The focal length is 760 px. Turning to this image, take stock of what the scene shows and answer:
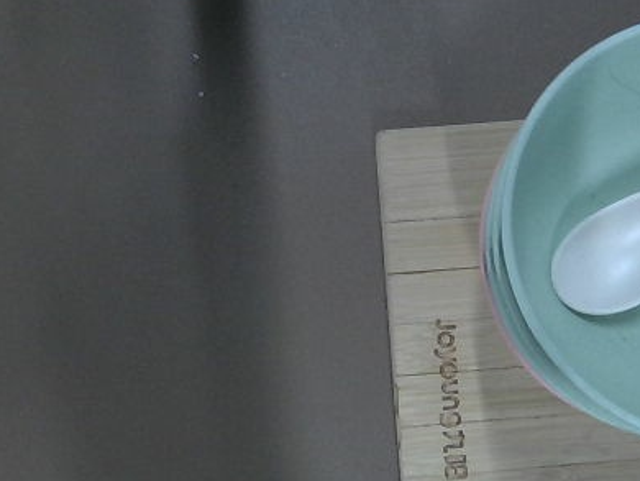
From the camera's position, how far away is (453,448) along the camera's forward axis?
12.62 inches

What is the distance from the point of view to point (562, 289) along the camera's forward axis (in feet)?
0.85

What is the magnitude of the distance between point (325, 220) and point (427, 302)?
6.1 cm

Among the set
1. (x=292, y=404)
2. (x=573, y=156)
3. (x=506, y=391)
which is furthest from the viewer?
(x=292, y=404)

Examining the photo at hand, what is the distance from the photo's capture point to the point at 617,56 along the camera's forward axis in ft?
0.78

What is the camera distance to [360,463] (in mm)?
338

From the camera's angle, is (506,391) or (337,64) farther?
(337,64)

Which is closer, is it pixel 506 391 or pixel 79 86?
pixel 506 391

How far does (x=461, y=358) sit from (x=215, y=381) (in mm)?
112

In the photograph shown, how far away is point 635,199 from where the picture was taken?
256 millimetres

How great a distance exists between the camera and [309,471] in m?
0.34

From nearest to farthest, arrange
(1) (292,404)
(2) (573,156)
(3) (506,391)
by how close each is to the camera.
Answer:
(2) (573,156) → (3) (506,391) → (1) (292,404)

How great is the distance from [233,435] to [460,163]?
158 mm

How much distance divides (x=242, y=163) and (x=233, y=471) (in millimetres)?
140

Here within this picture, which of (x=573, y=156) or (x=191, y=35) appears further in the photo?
(x=191, y=35)

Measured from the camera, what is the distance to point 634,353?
0.26 metres

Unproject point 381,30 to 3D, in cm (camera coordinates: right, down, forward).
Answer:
(2.8, -9.6, 35.4)

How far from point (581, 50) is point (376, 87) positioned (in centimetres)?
9.6

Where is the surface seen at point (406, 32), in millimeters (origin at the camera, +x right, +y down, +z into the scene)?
(40, -95, 353)

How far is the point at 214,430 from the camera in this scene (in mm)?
344

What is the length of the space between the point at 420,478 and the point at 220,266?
13.0 cm

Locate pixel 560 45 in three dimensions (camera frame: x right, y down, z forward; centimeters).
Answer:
(11.1, -9.0, 34.8)

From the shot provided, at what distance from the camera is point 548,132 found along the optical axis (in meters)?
0.24
